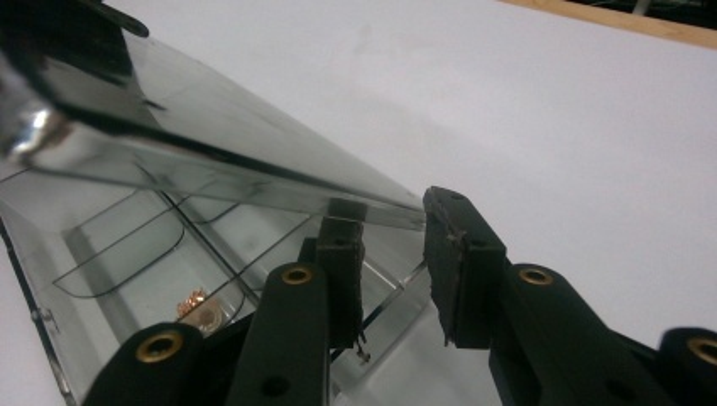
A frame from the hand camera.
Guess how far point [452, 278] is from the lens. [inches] Roughly 3.1 inches.
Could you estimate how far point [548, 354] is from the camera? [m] Roughly 0.055 metres.
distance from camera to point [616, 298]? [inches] Roughly 6.4 inches.
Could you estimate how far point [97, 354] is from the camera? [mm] Roughly 161 millimetres.
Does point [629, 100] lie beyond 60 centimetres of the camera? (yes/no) No.
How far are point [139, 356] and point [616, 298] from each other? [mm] Roughly 183 millimetres.
